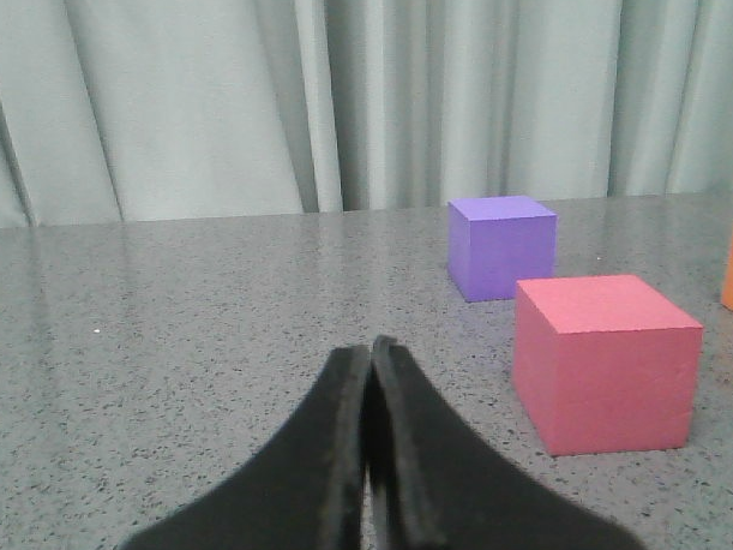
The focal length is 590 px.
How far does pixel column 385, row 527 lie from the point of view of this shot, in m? 0.087
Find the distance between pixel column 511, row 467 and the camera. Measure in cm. 7.5
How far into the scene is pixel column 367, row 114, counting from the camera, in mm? 641
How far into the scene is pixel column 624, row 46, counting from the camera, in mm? 641
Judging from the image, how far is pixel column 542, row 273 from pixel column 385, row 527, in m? 0.349
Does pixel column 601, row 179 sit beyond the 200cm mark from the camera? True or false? False.
